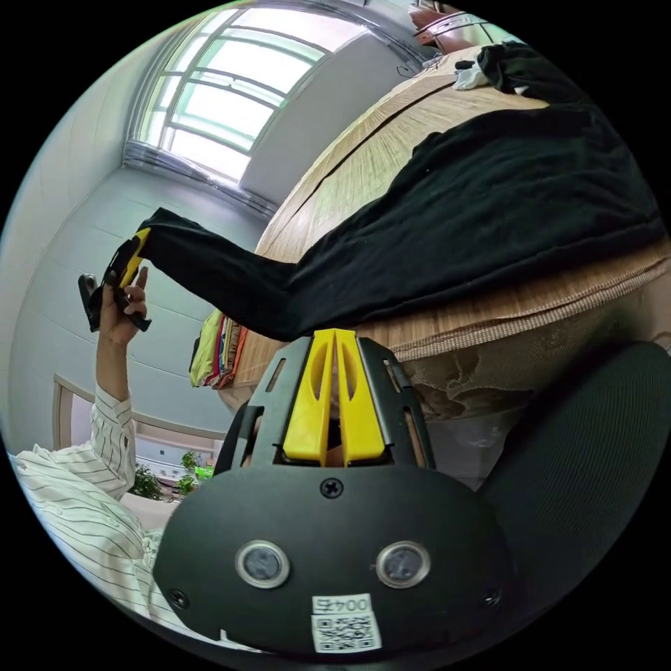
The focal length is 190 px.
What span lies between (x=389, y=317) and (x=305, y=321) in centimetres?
17.7

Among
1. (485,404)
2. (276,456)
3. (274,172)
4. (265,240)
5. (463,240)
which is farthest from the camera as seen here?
(274,172)

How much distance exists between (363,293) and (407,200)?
0.15 m

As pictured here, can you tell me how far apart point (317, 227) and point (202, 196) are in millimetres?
3228

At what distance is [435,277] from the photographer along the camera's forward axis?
166 mm

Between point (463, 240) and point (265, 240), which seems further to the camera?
point (265, 240)

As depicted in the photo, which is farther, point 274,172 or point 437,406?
point 274,172

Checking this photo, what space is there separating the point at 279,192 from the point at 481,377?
126.07 inches

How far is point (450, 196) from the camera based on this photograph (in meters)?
0.16

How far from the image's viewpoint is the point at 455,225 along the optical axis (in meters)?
0.15

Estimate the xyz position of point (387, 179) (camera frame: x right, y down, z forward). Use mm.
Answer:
(106, -338, 321)

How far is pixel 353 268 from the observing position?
27.8 cm

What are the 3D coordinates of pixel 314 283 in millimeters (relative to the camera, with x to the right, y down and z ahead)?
(-43, -111, 368)

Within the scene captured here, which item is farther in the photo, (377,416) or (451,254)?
(451,254)

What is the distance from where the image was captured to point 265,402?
0.07 meters

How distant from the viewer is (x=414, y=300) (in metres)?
0.18

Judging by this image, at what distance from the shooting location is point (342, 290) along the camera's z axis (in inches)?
11.19

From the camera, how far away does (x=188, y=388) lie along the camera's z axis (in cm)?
175.1

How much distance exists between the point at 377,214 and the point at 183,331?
237.8 cm

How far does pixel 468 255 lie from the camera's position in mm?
142

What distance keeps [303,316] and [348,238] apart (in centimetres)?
16.4

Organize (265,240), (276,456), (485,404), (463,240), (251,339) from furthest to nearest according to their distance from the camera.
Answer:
(265,240) > (251,339) > (485,404) > (463,240) > (276,456)

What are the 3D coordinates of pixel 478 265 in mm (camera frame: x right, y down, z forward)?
(121, -63, 134)
